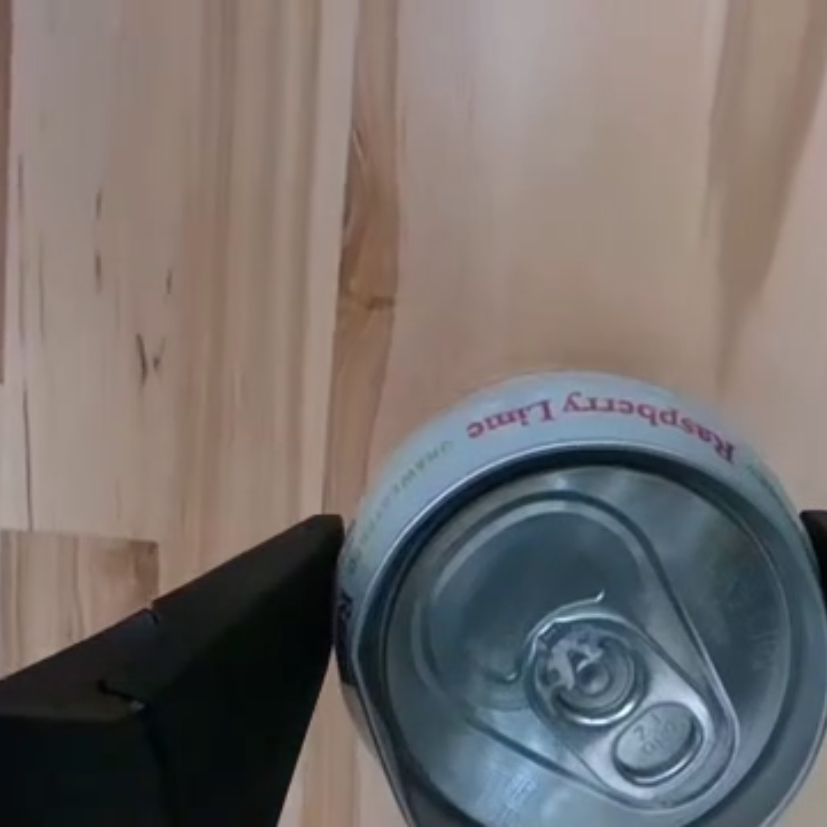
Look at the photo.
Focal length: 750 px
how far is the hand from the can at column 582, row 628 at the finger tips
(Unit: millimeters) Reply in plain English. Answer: Measured at the fingertips, my distance to the can at column 582, row 628 is 22 millimeters.
